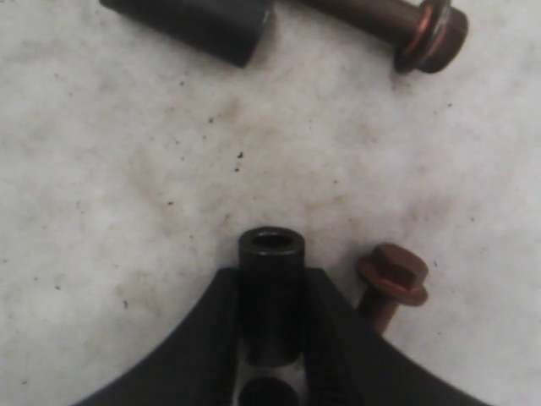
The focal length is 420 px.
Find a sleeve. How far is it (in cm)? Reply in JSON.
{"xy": [270, 317], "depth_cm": 10.7}
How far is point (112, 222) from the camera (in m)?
0.110
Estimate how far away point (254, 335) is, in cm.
10.9
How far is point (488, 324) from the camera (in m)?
0.137
